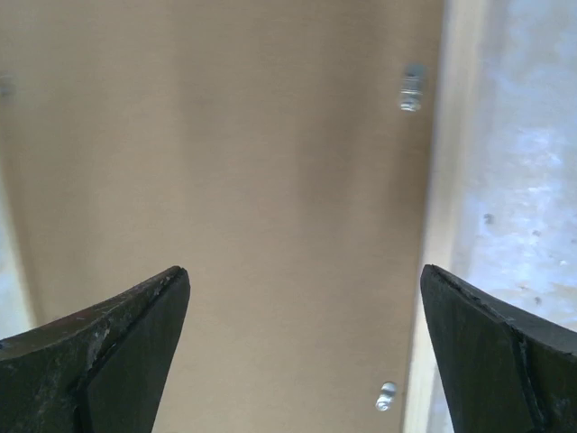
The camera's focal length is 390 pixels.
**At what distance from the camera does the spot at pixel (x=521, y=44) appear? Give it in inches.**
7.1

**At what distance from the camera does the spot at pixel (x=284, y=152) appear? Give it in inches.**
9.4

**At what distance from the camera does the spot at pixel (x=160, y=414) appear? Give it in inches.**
13.6

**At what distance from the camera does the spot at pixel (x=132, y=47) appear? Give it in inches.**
10.0

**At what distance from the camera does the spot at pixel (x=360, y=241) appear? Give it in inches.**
9.4

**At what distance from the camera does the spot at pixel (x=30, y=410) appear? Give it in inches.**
2.7

